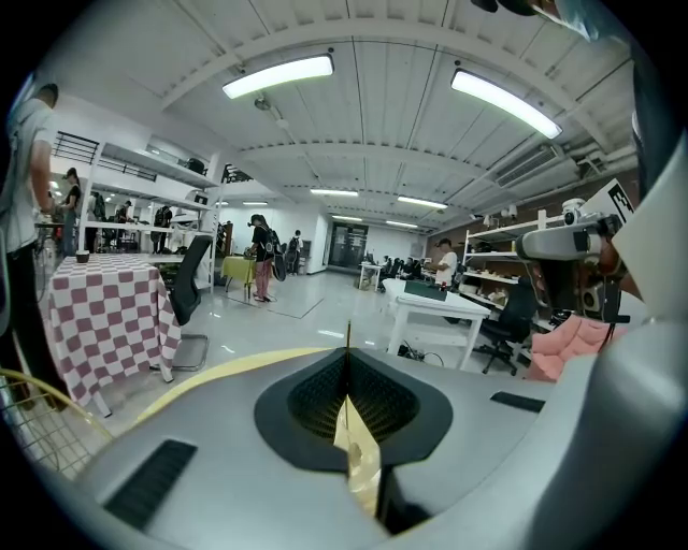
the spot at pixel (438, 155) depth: 227.7 centimetres
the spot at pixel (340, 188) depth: 456.4 centimetres
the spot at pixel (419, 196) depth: 416.0 centimetres
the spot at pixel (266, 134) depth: 227.9 centimetres
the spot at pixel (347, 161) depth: 308.8 centimetres
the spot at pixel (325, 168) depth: 345.4 centimetres
